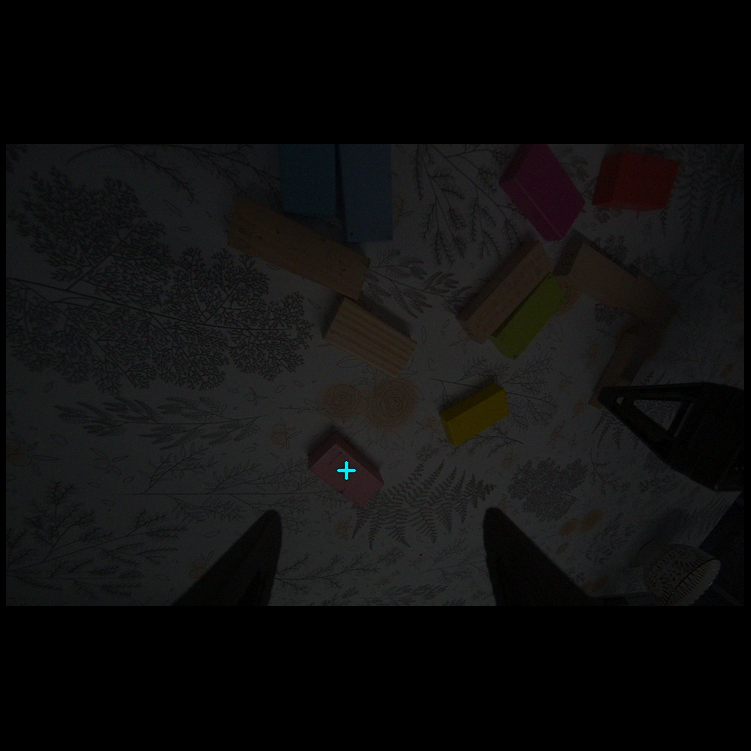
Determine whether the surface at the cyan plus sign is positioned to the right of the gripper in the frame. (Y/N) N
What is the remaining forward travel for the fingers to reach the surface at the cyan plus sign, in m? 0.086 m
